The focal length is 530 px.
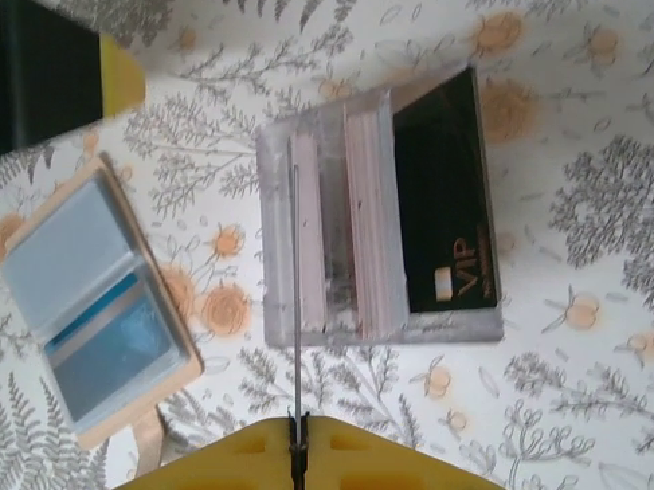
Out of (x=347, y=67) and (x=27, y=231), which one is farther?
(x=27, y=231)

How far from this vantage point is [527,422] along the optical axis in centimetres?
23.2

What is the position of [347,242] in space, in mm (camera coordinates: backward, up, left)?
(-212, 1, -8)

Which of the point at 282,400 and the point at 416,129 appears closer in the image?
the point at 416,129

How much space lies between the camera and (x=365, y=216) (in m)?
0.195

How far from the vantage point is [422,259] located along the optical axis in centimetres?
20.5

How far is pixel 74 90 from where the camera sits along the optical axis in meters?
0.200

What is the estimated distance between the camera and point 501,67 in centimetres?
25.2

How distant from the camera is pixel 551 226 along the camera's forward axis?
0.778 feet

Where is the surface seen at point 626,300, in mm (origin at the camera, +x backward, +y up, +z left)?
(-224, -23, -123)

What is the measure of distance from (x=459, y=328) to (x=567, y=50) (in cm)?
14.1

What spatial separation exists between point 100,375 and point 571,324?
0.254 metres

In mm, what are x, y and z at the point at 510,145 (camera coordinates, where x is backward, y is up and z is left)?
(-247, 46, -84)

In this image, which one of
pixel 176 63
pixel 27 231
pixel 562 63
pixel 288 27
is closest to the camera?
pixel 562 63

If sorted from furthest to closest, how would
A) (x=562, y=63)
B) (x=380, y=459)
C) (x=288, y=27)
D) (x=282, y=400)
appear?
1. (x=288, y=27)
2. (x=282, y=400)
3. (x=562, y=63)
4. (x=380, y=459)

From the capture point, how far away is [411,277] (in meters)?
0.209

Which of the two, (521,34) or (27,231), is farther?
(27,231)

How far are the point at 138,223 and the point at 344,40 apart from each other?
164 mm

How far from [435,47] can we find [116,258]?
0.707ft

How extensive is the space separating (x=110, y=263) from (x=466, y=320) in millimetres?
218

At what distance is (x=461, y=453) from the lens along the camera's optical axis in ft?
0.787

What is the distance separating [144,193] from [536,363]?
23.8cm

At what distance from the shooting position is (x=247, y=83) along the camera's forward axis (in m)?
0.302
